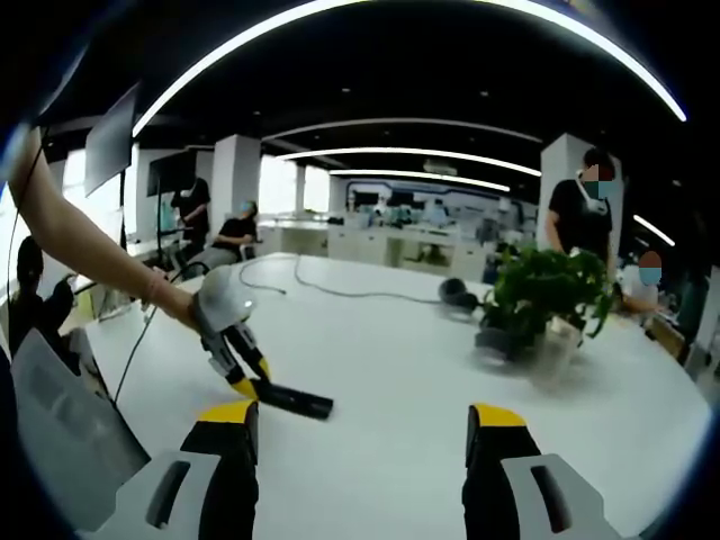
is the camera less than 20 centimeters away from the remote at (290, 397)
No.
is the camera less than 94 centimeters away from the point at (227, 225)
No.
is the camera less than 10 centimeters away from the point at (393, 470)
No.
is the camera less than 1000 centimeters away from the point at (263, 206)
Yes.
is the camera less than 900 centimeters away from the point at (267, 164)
Yes.
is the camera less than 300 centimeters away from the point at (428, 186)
No.
